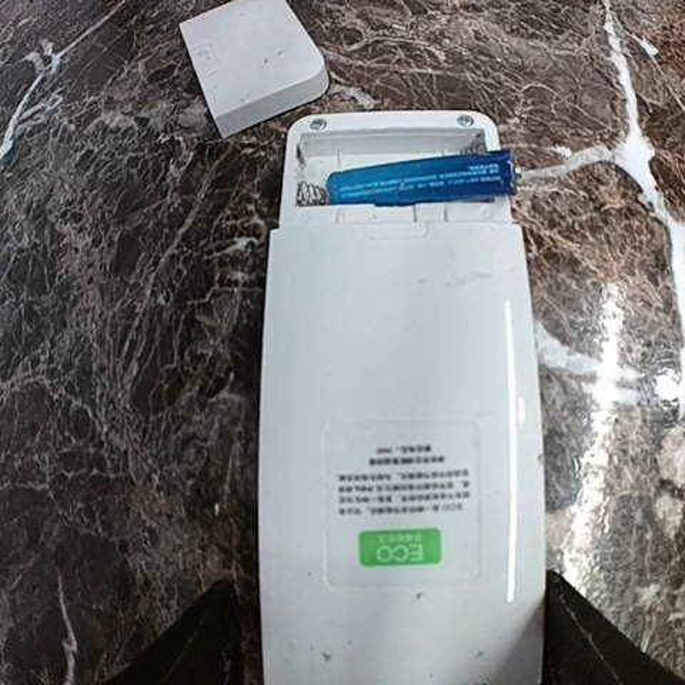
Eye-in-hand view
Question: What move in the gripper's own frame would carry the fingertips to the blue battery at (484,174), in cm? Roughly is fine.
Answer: Right 2 centimetres, up 8 centimetres and forward 4 centimetres

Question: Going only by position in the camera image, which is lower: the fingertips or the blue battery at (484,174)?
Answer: The fingertips

